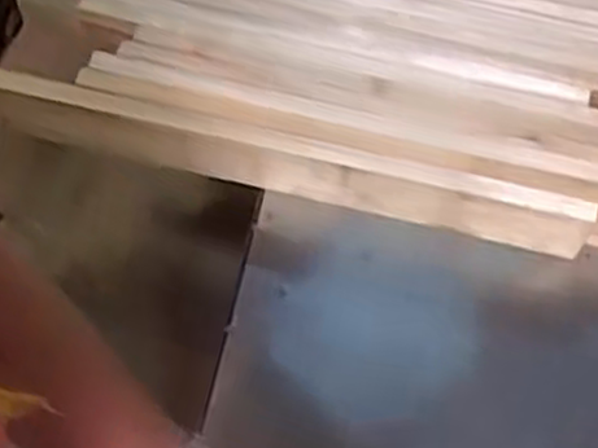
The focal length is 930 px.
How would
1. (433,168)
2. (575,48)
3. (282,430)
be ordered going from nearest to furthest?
(282,430)
(433,168)
(575,48)

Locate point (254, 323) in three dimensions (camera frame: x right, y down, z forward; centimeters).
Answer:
(-3.4, 7.7, 72.5)

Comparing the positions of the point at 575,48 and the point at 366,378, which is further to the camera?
the point at 575,48

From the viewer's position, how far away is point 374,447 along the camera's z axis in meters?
0.67

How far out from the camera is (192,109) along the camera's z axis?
772 mm

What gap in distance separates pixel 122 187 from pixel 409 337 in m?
1.05

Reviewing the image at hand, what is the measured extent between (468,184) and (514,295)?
0.329 ft

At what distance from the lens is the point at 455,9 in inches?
33.26

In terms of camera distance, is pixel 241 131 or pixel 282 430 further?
pixel 241 131

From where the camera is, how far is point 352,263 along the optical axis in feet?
2.52

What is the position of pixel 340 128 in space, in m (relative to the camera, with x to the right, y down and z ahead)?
(0.034, -0.078, 0.765)

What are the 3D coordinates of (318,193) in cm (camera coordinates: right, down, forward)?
(1.6, -2.5, 78.0)

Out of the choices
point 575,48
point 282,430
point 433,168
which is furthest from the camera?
point 575,48

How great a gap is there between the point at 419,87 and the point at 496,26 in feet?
0.34

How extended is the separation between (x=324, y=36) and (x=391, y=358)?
0.953ft

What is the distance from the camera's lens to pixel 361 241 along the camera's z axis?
79.7 cm

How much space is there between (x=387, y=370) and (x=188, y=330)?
1.02m

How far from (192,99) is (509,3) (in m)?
0.30

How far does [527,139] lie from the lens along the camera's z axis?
2.500 ft

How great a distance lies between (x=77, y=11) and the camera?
33.21 inches

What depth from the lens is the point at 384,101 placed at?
780 mm

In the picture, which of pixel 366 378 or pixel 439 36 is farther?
pixel 439 36

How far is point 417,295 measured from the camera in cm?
74.9
